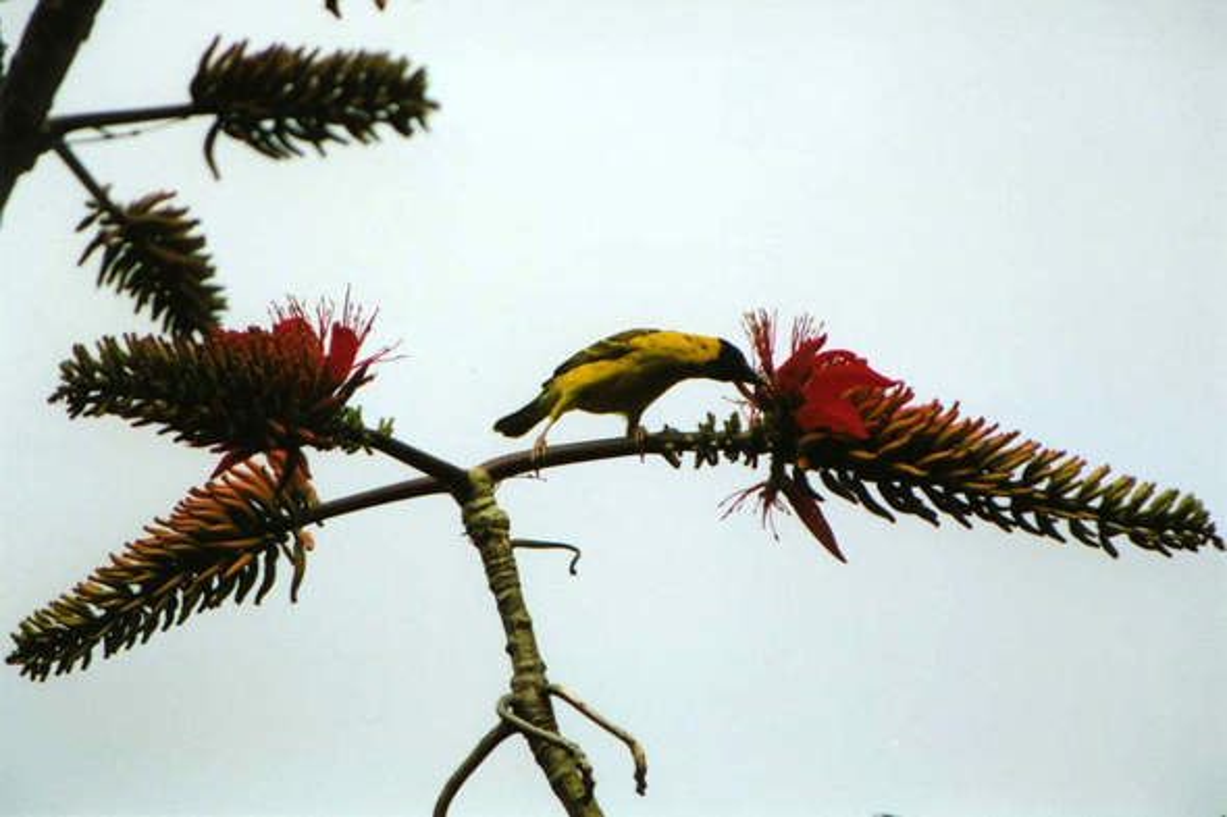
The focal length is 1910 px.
camera depth of the surface at (267, 425) (mm) = 1057
the spiky flower spike at (233, 383) distance to camera (mm) = 1035
which nearer the surface at (30, 115) or the red flower at (803, 412) = surface at (30, 115)
estimated 3D distance, the spiky flower spike at (233, 383) to the tree branch at (531, 464) (mm) = 192
the tree branch at (531, 464) distance to camera (mm) = 1137
